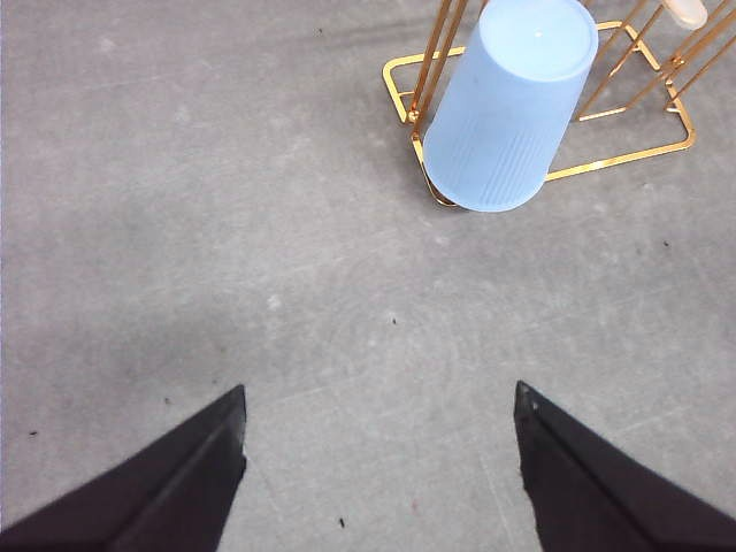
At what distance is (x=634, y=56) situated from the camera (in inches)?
18.09

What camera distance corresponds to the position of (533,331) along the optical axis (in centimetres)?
36.0

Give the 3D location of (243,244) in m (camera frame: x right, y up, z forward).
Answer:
(-0.095, 0.021, 0.354)

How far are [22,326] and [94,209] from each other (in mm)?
85

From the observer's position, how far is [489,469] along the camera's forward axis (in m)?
0.325

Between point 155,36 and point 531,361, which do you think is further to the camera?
point 155,36

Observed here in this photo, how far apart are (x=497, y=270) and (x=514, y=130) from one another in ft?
0.408

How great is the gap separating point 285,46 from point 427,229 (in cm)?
18.7

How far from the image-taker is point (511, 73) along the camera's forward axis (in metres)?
0.245

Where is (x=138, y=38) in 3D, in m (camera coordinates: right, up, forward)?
(-0.185, 0.180, 0.398)

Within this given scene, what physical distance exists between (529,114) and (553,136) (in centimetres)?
3.1

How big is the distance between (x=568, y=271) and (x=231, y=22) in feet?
1.063

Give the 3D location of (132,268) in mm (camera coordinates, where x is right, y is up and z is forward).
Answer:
(-161, 4, 338)

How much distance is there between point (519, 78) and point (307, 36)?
237mm

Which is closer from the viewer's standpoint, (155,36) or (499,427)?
(499,427)

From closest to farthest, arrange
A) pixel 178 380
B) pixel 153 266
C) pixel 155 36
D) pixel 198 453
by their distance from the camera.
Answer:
1. pixel 198 453
2. pixel 178 380
3. pixel 153 266
4. pixel 155 36

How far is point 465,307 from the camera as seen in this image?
360 millimetres

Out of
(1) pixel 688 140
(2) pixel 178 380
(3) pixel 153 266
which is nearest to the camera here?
(2) pixel 178 380

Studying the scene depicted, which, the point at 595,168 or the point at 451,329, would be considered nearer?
the point at 451,329

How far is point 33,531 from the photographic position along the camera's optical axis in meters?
0.070

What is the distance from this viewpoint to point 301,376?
0.329 m

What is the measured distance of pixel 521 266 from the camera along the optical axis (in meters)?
0.376

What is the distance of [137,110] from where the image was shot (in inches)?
14.85
